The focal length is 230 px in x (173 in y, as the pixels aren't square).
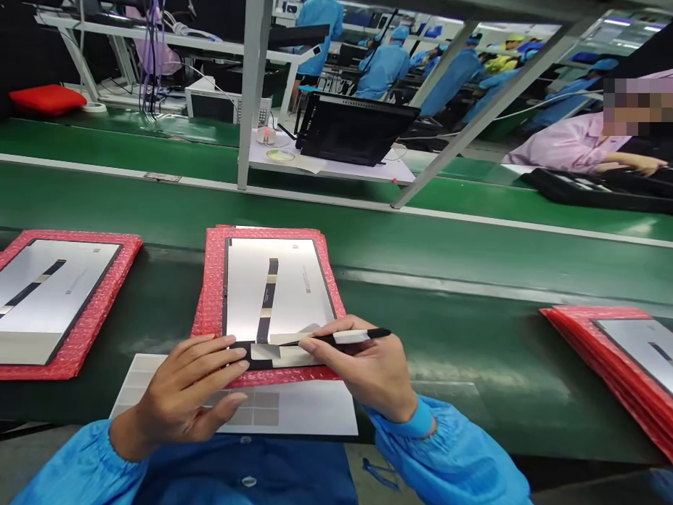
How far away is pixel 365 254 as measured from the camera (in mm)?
687

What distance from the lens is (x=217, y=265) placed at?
304mm

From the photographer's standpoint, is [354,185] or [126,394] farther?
[354,185]

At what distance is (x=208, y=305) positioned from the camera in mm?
269

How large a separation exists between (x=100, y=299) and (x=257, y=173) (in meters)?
0.67

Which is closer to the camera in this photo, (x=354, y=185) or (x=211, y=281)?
(x=211, y=281)

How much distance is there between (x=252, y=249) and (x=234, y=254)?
0.03m

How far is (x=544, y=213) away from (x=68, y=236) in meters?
1.74

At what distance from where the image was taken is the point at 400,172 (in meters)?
0.75

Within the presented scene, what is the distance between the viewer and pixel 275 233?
15.05 inches

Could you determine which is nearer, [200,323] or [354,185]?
[200,323]

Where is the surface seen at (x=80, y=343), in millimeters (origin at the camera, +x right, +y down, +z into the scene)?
(-320, 158, 213)

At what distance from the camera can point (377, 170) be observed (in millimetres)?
719

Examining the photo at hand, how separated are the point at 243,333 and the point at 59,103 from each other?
116.4 cm

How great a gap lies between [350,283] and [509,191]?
121.0cm

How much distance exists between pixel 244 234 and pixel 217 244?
2.00 inches

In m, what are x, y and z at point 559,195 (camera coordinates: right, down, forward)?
(0.867, -0.311, 1.271)

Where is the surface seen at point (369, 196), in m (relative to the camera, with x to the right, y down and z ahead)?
(0.109, -0.269, 0.903)

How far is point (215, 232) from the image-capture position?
0.34 meters

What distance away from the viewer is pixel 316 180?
82.3 cm

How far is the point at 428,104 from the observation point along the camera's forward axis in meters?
3.48
